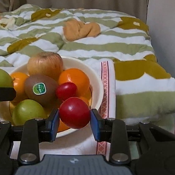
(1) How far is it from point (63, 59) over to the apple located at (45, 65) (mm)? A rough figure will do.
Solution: approximately 73 millimeters
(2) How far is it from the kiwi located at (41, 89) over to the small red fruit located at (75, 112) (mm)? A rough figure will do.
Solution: approximately 125 millimeters
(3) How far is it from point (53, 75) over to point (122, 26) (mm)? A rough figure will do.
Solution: approximately 773 millimeters
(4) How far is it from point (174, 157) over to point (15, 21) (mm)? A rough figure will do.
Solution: approximately 1203 millimeters
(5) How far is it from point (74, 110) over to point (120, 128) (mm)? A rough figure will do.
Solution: approximately 57 millimeters
